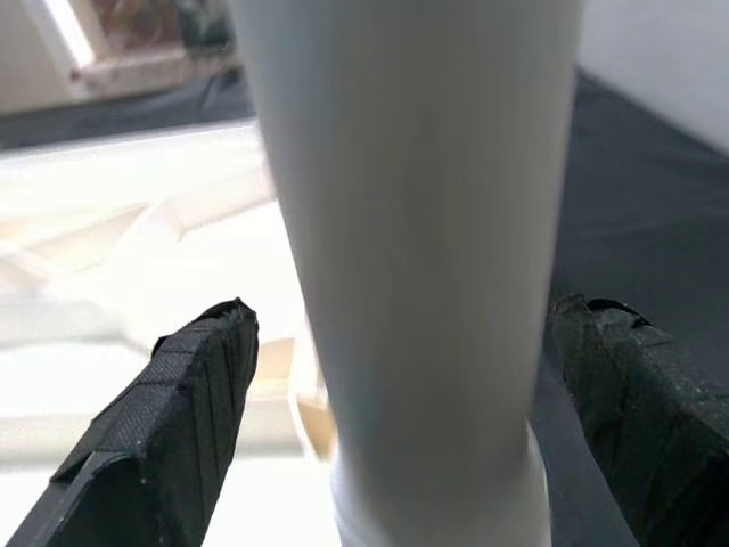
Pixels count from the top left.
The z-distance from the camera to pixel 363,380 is 7.9 cm.
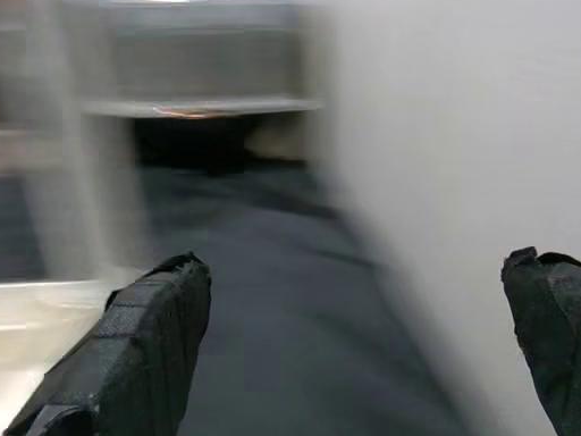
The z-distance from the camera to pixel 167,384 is 7.9 cm.
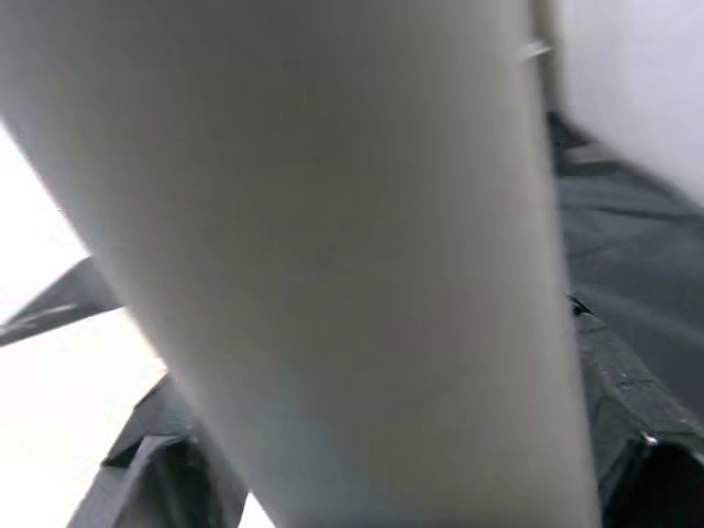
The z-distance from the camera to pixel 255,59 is 4.3 cm.
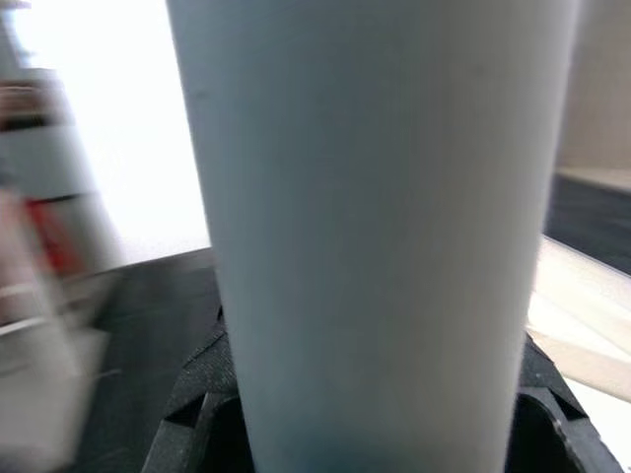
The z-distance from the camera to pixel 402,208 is 4.9 cm.
